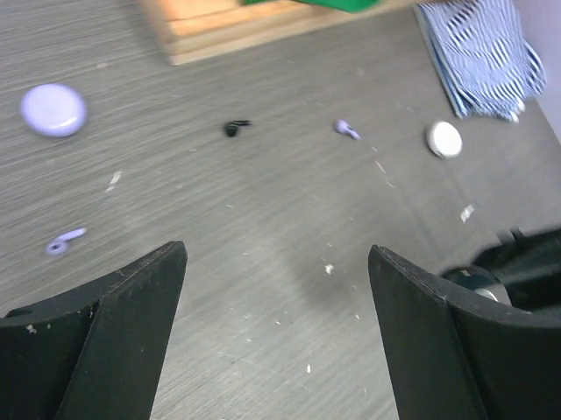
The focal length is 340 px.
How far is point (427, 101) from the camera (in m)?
0.498
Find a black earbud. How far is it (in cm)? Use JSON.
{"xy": [230, 127], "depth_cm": 37.2}
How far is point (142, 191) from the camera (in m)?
0.334
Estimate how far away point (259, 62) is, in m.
0.412
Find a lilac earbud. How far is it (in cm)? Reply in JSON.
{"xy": [344, 129], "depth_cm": 42.4}
